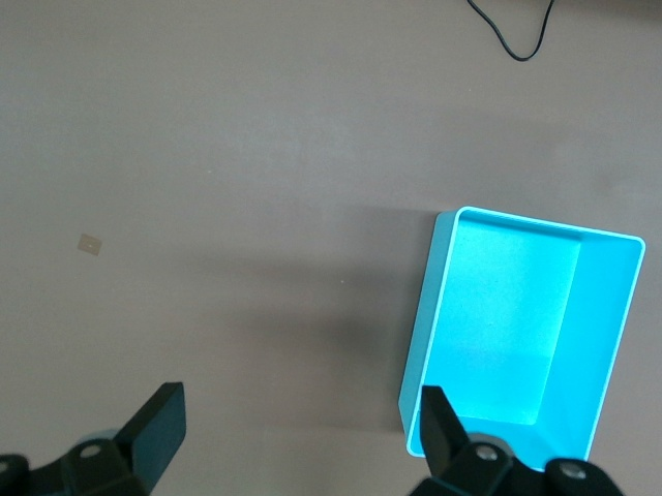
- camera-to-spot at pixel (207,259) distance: 21.9 in
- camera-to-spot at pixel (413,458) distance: 24.0 in
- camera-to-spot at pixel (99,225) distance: 21.3 in
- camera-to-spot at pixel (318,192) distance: 21.7 in
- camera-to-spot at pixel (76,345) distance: 22.1 in
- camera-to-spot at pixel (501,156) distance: 21.9 in
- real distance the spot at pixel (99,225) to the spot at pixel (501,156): 22.1 in
